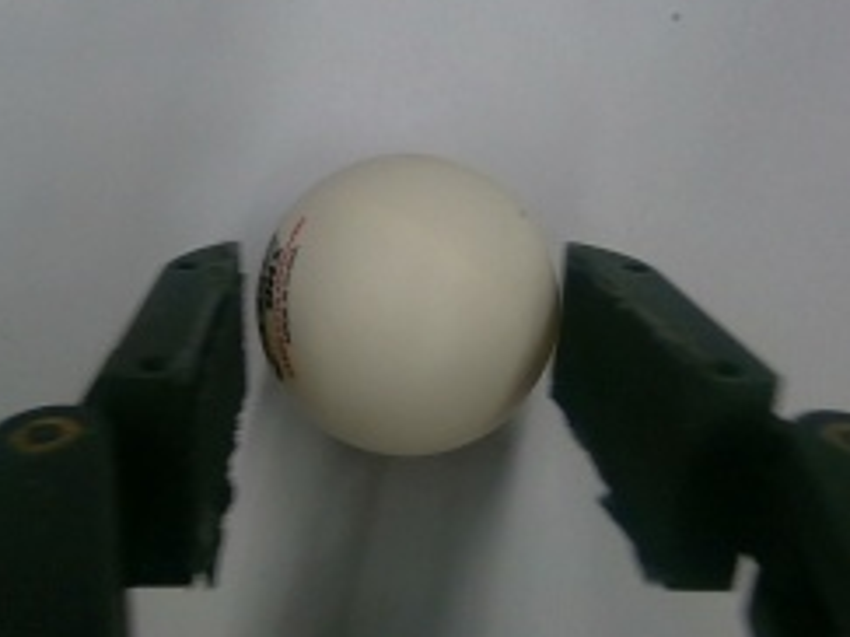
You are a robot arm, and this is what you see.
Width across the white ball, please.
Answer:
3.2 centimeters
How far is the white ball from me, looking through this camera?
Answer:
7.6 centimeters
